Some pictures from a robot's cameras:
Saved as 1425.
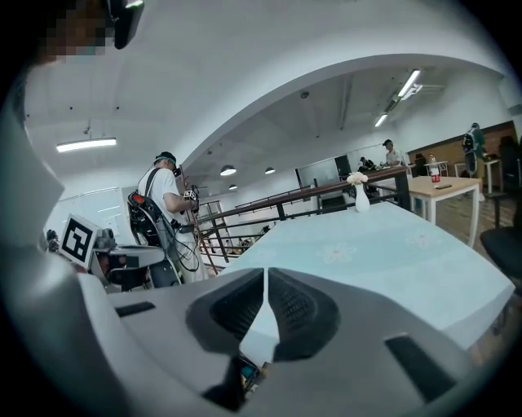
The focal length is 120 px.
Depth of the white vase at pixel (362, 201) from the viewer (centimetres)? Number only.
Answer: 73.8
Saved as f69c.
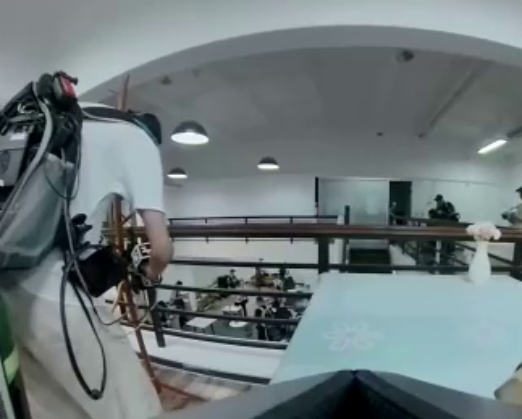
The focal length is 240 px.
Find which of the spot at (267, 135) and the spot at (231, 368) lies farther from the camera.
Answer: spot at (267, 135)
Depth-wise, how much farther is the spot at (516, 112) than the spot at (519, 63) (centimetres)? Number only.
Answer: 214.0
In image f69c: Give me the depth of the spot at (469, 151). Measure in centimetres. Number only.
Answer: 470.8
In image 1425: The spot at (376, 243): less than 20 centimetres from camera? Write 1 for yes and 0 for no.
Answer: 0
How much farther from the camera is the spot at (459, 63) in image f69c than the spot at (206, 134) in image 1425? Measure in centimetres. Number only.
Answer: 110.8
